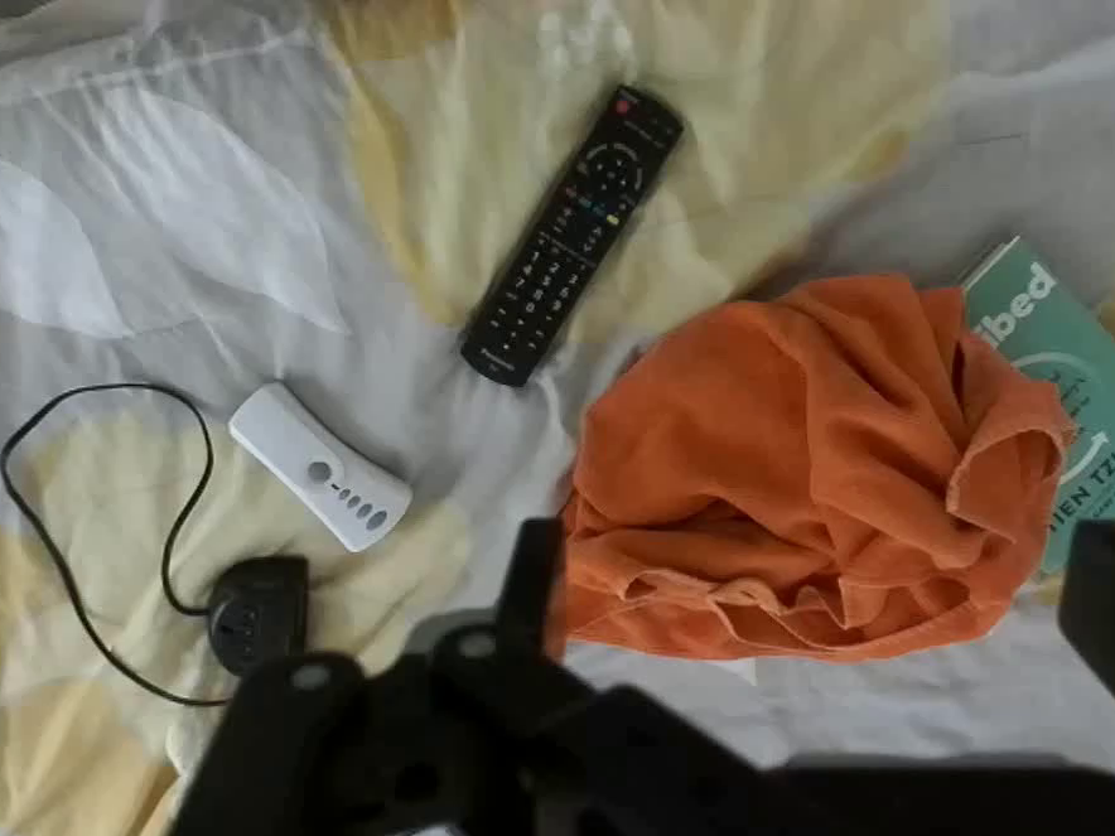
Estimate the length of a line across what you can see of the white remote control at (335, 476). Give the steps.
True size ≈ 13.1 cm
Edges: (252, 395), (390, 530)
Size in pixels = √((390 - 252)² + (530 - 395)²) = 193 px
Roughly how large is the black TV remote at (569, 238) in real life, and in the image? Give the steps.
True size ≈ 21.4 cm
Edges: (483, 373), (658, 99)
Size in pixels = √((658 - 483)² + (373 - 99)²) = 325 px
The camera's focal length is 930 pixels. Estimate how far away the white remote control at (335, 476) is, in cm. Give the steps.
Distance = focal length · true size / size in pixels = 930 · 13.1 / 193 = 63.1 cm
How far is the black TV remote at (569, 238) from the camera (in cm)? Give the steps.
Distance = focal length · true size / size in pixels = 930 · 21.4 / 325 = 61.2 cm
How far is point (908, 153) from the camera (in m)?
0.627
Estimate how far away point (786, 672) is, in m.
0.769
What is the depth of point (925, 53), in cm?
60.6
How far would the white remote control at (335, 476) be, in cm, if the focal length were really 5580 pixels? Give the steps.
Distance = focal length · true size / size in pixels = 5580 · 13.1 / 193 = 378.7 cm
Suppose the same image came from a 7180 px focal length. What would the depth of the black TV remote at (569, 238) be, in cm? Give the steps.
Distance = focal length · true size / size in pixels = 7180 · 21.4 / 325 = 472.8 cm
